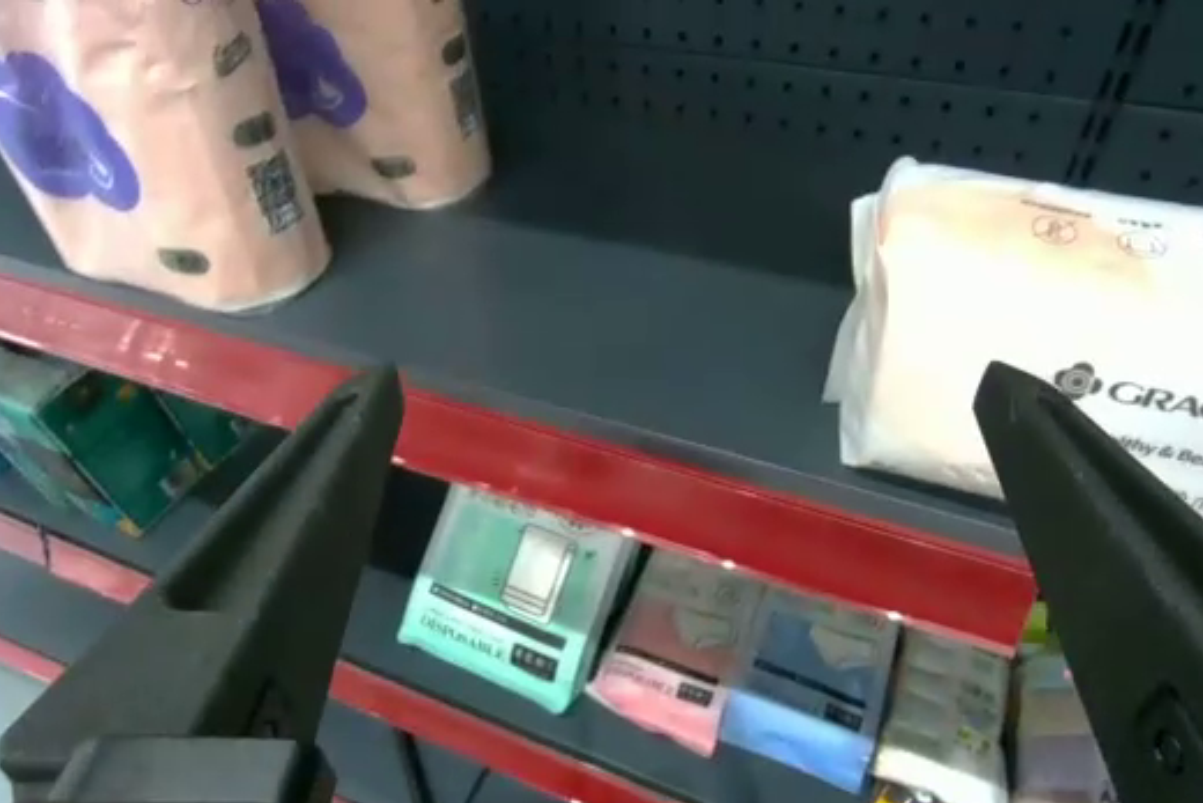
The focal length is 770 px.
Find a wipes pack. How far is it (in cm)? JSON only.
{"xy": [523, 568], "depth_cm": 68.9}
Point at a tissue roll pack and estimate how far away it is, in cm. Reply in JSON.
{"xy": [1187, 311], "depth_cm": 21.7}
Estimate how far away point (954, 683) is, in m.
0.639
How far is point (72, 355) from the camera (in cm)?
45.7
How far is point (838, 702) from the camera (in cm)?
62.7
